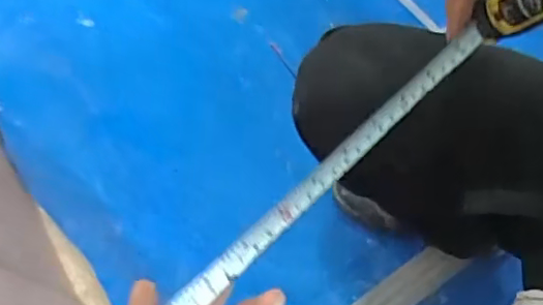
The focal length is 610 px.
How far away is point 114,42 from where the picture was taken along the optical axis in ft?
3.840

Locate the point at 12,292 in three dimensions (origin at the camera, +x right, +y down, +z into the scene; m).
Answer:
(-0.309, 0.169, 0.783)

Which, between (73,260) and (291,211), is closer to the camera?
(291,211)

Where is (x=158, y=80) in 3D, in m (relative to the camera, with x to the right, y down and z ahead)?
(-0.198, -0.129, 1.124)

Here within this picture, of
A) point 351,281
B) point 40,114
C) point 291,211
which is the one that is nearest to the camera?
point 291,211

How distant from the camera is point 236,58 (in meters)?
1.143

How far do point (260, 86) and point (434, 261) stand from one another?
0.437 m

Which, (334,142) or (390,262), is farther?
(390,262)

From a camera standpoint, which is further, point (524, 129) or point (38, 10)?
point (38, 10)

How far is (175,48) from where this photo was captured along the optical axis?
3.814ft

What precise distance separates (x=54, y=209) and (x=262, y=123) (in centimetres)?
35.8

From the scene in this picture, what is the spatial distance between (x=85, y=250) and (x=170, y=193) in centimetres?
15.4

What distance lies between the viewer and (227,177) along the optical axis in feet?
3.365

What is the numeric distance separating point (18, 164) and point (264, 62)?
44.0 cm

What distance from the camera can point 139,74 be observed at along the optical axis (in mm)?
1128

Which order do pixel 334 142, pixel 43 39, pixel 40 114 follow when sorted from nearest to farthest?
1. pixel 334 142
2. pixel 40 114
3. pixel 43 39

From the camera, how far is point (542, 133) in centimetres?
51.7

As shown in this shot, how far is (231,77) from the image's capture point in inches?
43.96

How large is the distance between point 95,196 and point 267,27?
44.1cm

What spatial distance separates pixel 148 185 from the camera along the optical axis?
100.4 cm

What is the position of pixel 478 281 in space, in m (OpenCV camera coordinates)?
(0.306, 0.191, 0.872)

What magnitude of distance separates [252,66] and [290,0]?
6.64 inches

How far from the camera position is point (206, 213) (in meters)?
0.982
